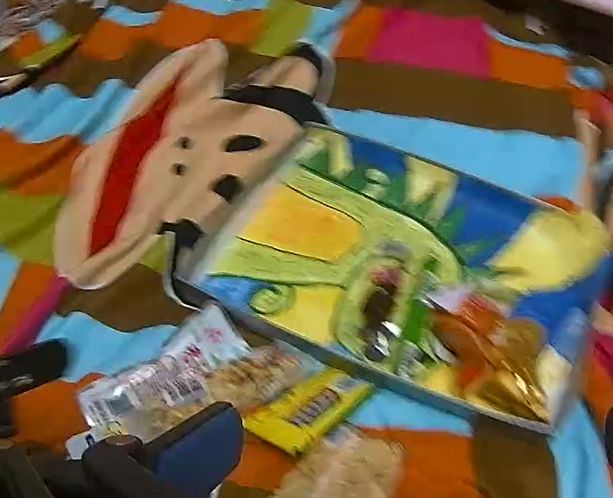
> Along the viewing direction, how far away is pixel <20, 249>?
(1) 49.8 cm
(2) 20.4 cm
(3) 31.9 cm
(1) 49.8 cm
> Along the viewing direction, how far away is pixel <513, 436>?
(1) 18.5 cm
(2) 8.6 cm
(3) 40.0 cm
(3) 40.0 cm
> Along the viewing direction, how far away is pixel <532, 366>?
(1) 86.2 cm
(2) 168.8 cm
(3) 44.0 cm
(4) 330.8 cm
(3) 44.0 cm
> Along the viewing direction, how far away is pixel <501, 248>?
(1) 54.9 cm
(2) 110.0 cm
(1) 54.9 cm
